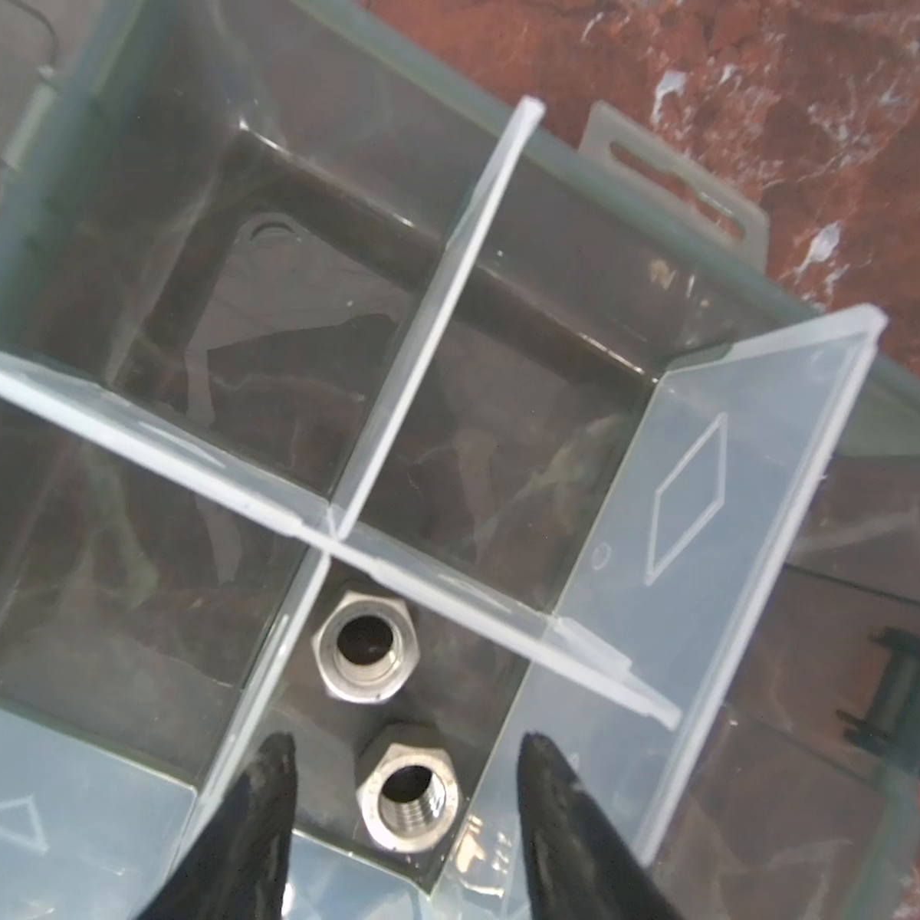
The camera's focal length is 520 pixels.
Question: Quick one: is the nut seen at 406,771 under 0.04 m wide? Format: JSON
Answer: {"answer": true}

